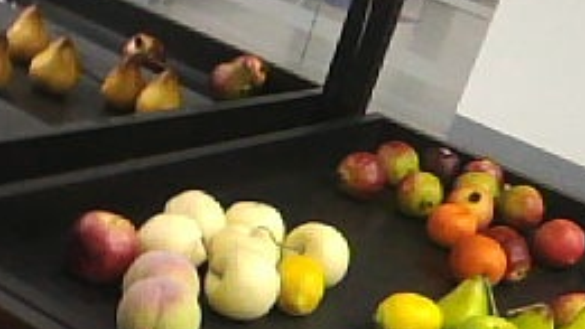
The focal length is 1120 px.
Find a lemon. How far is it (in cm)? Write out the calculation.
Location: (406, 316)
Endpoints: (375, 320), (442, 320)
Size in the image = 442 - 375 = 67 px
Real size: about 7.7 cm
Distance from the camera = focal length * real size / size in the image = 1120 * 7.7 / 67 = 128.7 cm
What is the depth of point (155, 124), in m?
1.58
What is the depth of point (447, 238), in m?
1.65
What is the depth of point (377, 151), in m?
2.04
